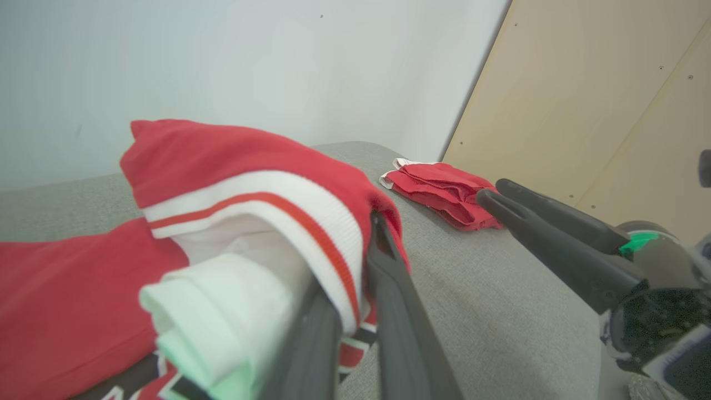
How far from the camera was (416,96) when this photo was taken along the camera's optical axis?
2.991ft

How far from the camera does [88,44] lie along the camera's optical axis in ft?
1.044

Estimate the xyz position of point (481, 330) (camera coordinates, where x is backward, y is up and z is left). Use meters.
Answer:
(-0.254, -0.113, -0.120)

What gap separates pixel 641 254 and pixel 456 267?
0.191m

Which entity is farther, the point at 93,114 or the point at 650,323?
the point at 93,114

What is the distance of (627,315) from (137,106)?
564 millimetres

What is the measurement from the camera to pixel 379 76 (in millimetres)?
733

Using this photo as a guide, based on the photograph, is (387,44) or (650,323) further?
(387,44)

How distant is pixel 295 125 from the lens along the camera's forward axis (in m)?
0.620

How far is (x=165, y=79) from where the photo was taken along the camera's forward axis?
1.312 feet

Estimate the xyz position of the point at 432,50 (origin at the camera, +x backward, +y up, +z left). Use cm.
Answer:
(-84.5, 51.7, -24.4)

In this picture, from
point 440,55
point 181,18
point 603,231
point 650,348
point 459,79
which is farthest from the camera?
point 459,79

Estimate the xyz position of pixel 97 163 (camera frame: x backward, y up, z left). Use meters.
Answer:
(-0.386, 0.074, 0.386)

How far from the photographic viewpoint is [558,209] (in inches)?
6.83

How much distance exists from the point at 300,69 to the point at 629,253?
589 millimetres

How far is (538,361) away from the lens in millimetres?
249

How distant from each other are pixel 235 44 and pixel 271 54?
0.071 meters

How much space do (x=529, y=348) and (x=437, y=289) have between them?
0.102 meters

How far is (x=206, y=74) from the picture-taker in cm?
43.8

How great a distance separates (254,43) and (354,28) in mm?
247

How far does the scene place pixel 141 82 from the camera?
37.9 cm

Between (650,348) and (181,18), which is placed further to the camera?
(181,18)

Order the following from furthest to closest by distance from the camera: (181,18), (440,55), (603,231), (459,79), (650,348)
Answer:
(459,79) > (440,55) > (181,18) > (603,231) > (650,348)
